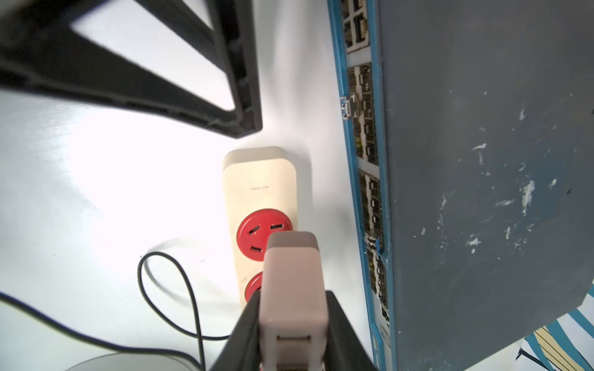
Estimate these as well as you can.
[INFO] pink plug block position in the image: (293, 289)
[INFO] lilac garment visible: no
